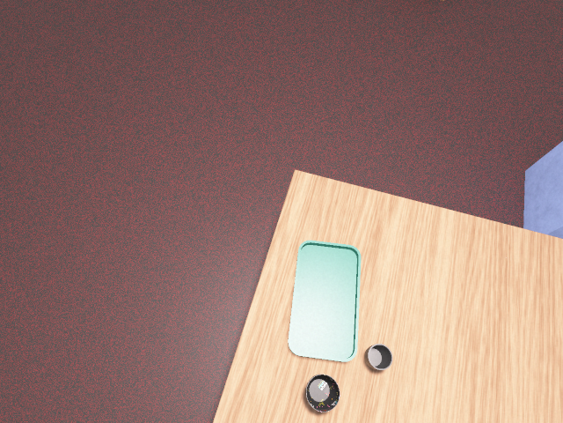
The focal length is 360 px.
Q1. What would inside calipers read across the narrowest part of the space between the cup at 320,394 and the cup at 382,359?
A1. Approximately 9.6cm.

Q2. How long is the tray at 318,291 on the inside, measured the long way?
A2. Approximately 30.2cm.

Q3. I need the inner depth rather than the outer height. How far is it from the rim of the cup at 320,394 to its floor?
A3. Approximately 8.6cm.

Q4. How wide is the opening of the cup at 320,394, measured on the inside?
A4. Approximately 7.7cm.

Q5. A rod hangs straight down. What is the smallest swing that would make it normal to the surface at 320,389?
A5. Approximately 0 deg.

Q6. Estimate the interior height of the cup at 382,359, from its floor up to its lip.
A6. Approximately 7.3cm.

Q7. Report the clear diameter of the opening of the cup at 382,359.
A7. Approximately 5.5cm.

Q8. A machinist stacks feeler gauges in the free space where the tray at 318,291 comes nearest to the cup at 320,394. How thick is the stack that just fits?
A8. Approximately 3.9cm.

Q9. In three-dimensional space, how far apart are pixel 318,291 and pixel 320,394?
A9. Approximately 26.0cm.

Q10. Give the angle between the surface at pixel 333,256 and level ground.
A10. Approximately 0 deg.

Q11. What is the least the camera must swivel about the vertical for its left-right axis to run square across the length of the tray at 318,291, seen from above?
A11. Approximately 7 deg.

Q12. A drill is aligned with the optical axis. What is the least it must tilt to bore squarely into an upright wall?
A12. Approximately 67 deg.

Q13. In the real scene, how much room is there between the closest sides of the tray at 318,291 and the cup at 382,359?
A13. Approximately 2.0cm.

